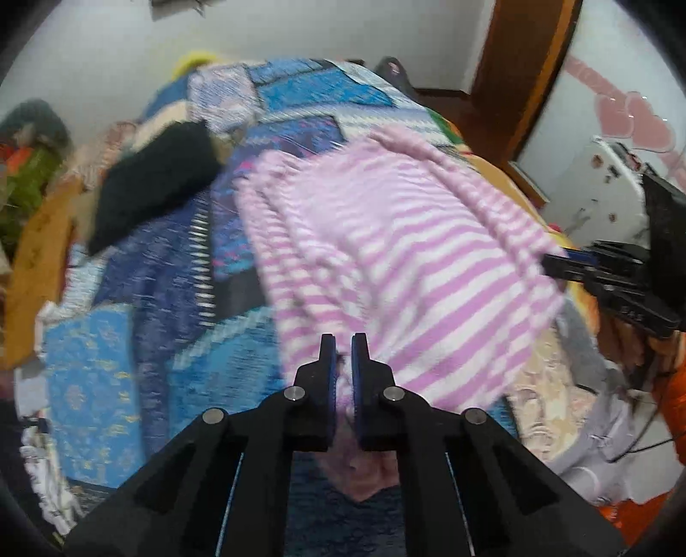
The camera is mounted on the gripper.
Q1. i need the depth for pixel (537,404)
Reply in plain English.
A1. The camera's distance to pixel (537,404) comes out to 135 mm.

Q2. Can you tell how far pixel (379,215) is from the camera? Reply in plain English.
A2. The distance from the camera to pixel (379,215) is 185 mm.

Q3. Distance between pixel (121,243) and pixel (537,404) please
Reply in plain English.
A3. The estimated distance from pixel (537,404) to pixel (121,243) is 505 mm.

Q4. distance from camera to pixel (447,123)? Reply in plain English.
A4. The z-distance from the camera to pixel (447,123) is 496 mm.

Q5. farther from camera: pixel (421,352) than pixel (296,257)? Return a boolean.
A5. False

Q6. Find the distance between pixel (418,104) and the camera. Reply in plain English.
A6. Looking through the camera, pixel (418,104) is about 468 mm away.

